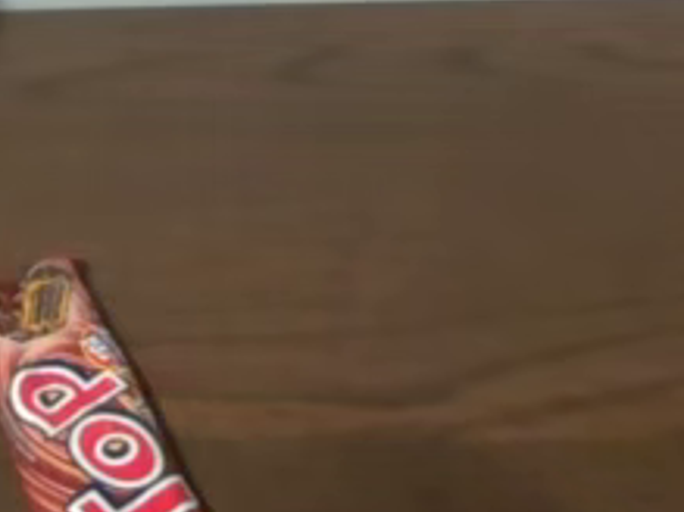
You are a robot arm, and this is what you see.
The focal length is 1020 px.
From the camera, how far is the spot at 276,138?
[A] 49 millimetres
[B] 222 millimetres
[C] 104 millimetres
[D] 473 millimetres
[D]
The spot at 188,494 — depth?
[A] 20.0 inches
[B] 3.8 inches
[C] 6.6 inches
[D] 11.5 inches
[D]
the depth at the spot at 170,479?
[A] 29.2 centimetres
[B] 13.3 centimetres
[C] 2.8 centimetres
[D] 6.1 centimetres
[A]
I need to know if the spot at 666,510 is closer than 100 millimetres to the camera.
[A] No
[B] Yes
[A]
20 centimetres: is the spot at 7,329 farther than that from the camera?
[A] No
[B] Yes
[B]
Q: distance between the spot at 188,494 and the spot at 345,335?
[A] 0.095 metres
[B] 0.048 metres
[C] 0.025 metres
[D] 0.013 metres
[A]
